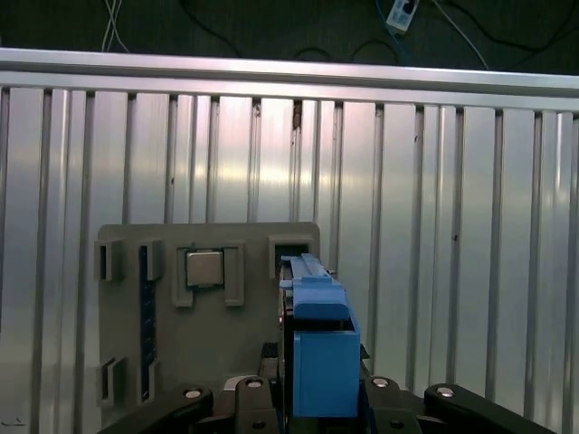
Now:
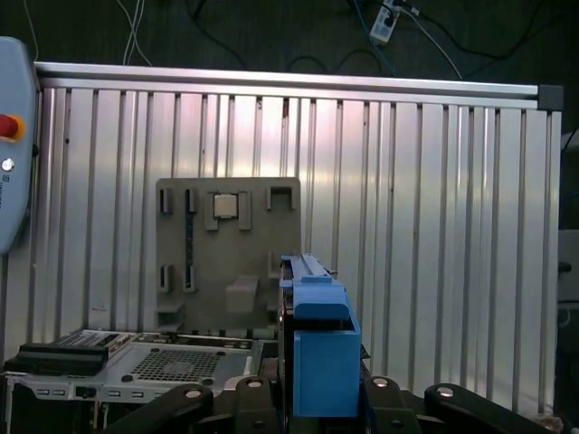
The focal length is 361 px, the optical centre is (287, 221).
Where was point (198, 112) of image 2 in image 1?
[164, 121]
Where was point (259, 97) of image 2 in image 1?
[256, 98]
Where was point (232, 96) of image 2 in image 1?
[215, 97]
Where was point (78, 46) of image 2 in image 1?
[48, 36]
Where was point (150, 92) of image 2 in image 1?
[90, 91]
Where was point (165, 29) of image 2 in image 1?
[149, 16]
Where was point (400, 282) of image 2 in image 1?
[469, 379]
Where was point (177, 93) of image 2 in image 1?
[131, 93]
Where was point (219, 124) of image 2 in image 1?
[195, 140]
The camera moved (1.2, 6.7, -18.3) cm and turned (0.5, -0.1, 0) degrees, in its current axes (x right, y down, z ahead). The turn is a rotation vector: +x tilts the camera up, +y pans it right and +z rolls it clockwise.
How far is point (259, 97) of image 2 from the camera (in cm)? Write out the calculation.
Match in image 1: (256, 98)
Lens distortion: small
Corrected for the turn = (256, 98) rotated by (-0.5, 0.1, 0) degrees = (257, 102)
Parallax in y = 102 - 97 = 5 px, too small to triangulate
Depth by eye ~ 53.1 cm
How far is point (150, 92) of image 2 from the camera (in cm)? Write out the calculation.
Match in image 1: (90, 91)
Lens distortion: small
Corrected for the turn = (90, 91) rotated by (-0.5, 0.1, 0) degrees = (91, 95)
Parallax in x = 91 - 150 = -59 px
Pixels from centre = 91 - 287 = -196 px
Depth = (focal length * move right - pixels from centre * move ahead) / parallax = (361 * 1.2 - (-196) * (-18.3)) / (-59) = (433.2 - 3586.8) / (-59) = -3153.6 / (-59) = 53.5 cm
